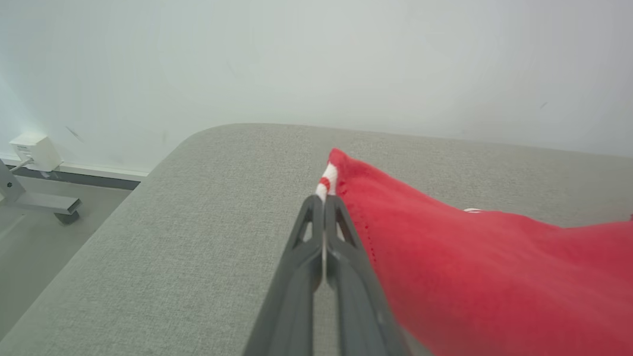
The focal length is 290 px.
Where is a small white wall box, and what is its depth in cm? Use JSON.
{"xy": [33, 146], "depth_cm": 71.3}
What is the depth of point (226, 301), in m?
0.21
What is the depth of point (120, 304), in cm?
21.5
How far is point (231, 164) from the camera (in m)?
0.34
